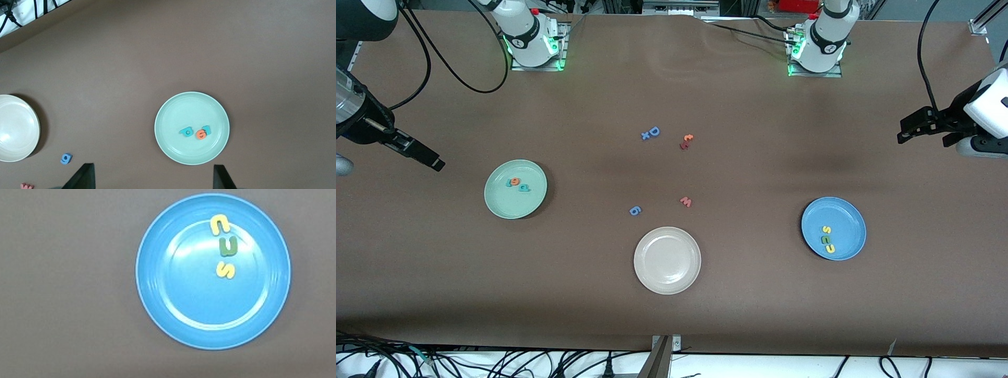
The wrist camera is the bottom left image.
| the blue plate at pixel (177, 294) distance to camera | 55.9 cm |
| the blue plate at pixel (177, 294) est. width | 19.8 cm |
